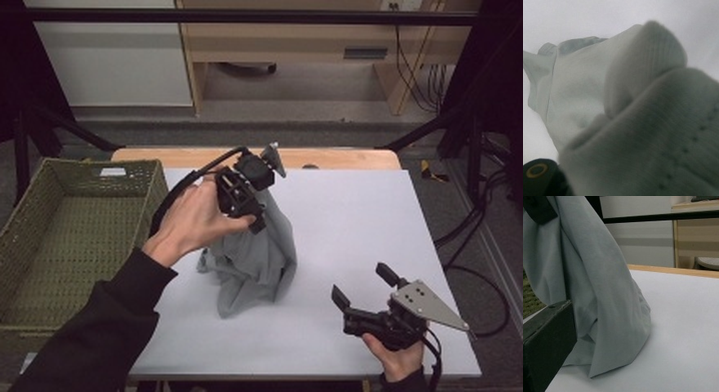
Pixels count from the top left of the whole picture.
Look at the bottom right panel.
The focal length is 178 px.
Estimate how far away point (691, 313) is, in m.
0.338
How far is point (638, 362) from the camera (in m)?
0.249
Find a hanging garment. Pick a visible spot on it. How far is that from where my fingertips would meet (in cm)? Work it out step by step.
Where the fingertips would meet: at (659, 304), depth ≈ 11.2 cm
Hanging garment: at (596, 286), depth ≈ 20.8 cm
Forward = object depth − fingertip depth = 20.8 − 11.2 = 9.6 cm
Right of the fingertips ≈ -6.6 cm
Down from the fingertips ≈ -1.5 cm
Straight-line distance = √(forward² + right² + down²) = √(9.6² + (-6.6)² + (-1.5)²) = 11.7 cm
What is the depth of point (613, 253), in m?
0.227
